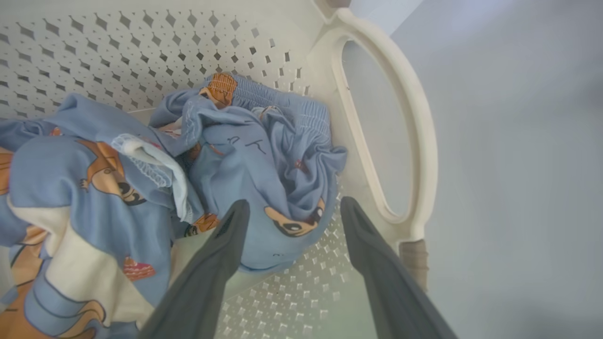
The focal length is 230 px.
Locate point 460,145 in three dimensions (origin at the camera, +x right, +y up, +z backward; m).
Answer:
(0.214, 0.027, -0.311)

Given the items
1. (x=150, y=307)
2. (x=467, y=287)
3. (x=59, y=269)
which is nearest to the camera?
(x=59, y=269)

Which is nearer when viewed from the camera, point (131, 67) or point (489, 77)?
point (131, 67)

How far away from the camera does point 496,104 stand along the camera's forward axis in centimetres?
35.0

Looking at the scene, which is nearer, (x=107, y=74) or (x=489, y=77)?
(x=107, y=74)

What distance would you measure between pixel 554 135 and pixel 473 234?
27.2 centimetres

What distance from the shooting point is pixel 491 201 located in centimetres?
30.6

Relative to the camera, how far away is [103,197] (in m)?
0.136

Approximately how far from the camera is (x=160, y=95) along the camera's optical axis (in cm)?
17.9

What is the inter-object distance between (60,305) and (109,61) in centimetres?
14.7

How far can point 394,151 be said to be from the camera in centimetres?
28.2

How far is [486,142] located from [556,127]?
190 mm

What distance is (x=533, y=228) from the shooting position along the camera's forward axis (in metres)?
0.319

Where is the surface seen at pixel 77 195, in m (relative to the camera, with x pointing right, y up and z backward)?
(-0.127, -0.017, -0.128)

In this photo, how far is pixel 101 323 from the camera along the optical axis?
0.487 ft

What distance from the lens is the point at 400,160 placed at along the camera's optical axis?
0.281 metres

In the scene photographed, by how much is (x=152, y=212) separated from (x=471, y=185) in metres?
0.356

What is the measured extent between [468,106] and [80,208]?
43.4 centimetres

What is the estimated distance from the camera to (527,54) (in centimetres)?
40.1

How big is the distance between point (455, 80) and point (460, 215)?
0.195 meters

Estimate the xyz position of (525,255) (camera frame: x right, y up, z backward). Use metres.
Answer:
(0.303, -0.122, -0.304)

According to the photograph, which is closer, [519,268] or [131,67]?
[131,67]

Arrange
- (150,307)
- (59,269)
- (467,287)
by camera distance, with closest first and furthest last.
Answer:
(59,269)
(150,307)
(467,287)
